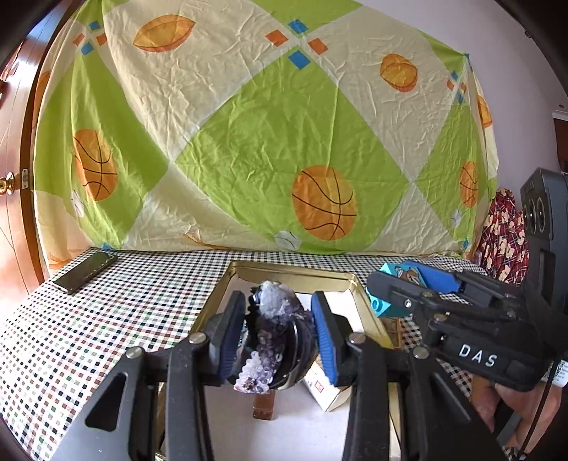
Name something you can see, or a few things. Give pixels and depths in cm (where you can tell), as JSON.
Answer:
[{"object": "black phone", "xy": [85, 271]}, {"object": "sports-print sheet", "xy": [284, 124], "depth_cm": 37.1}, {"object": "gold metal tray", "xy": [351, 280], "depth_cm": 32.0}]

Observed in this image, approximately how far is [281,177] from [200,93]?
236 millimetres

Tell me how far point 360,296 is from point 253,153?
1.016 feet

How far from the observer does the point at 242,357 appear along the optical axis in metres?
0.098

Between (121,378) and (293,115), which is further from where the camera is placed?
(293,115)

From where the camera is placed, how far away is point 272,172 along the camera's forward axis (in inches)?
15.84

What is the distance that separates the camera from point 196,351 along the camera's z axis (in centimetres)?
6.7

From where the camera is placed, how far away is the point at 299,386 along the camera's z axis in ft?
0.583

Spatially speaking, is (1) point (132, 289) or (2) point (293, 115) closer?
(1) point (132, 289)

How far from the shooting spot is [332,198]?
1.445ft

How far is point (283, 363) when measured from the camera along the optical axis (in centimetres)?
9.8

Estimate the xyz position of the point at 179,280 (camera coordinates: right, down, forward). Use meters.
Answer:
(-0.172, 0.067, 0.350)

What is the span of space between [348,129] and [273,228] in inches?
10.48

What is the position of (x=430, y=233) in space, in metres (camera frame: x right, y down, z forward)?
(0.447, -0.027, 0.523)

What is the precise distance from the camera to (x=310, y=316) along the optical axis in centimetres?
11.0

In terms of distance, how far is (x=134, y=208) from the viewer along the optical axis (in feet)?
1.253

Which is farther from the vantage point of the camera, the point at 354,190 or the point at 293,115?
the point at 354,190

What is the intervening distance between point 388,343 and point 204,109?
1.502ft
